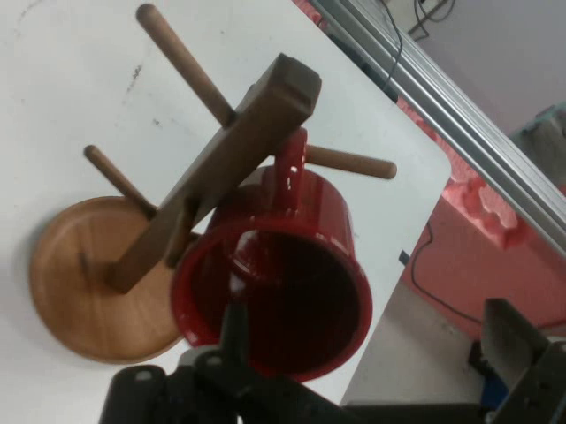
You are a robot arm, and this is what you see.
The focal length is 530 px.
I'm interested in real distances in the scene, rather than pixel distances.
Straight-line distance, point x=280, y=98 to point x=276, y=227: 59 millimetres.
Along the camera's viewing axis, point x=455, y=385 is 1350 millimetres out.
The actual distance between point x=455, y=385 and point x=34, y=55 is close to 1216 millimetres.
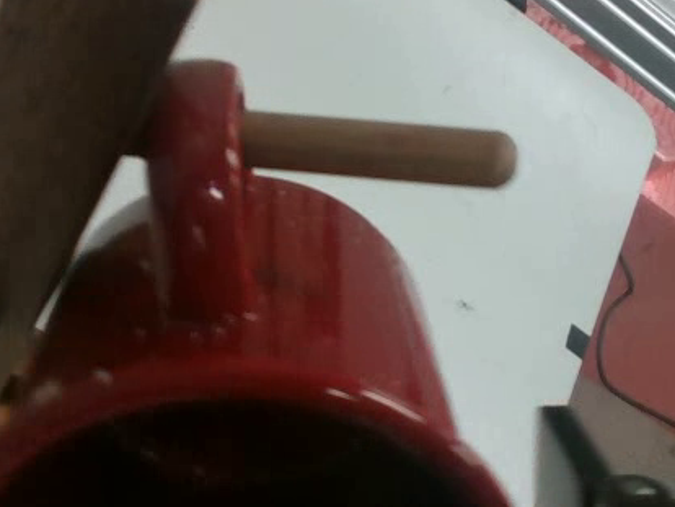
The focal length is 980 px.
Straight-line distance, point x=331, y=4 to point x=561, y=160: 172 millimetres.
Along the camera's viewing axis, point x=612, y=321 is 1183 millimetres out.
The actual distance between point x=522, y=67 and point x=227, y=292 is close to 529 millimetres.
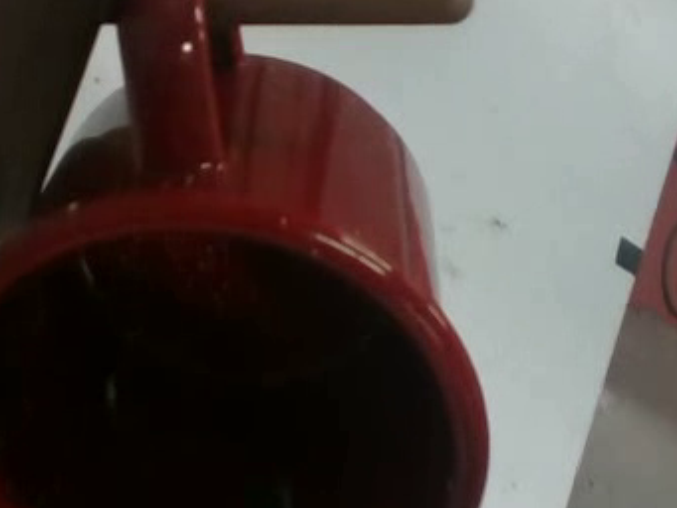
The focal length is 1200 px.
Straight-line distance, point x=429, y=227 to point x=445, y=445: 55 millimetres.
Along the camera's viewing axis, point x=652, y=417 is 1265 millimetres out.
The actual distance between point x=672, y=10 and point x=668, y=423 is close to 678 millimetres.
